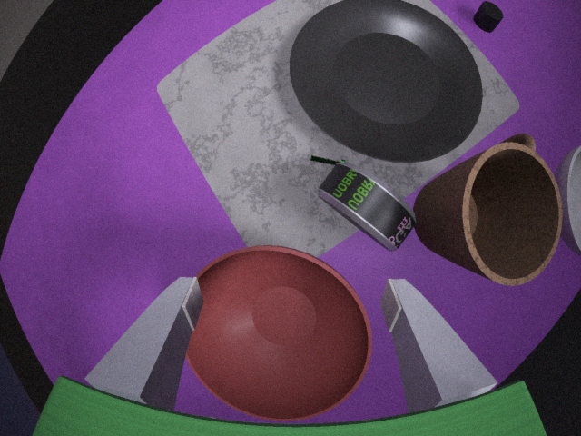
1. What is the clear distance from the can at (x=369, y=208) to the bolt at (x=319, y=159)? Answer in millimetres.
12
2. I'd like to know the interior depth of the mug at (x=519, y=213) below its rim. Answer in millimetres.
120
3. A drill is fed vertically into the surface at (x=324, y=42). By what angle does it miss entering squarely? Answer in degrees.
27
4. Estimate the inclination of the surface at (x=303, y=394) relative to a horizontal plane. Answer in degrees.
66
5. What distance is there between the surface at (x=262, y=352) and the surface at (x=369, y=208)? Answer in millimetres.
196
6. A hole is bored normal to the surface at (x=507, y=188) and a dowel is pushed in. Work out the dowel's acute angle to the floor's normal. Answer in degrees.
87
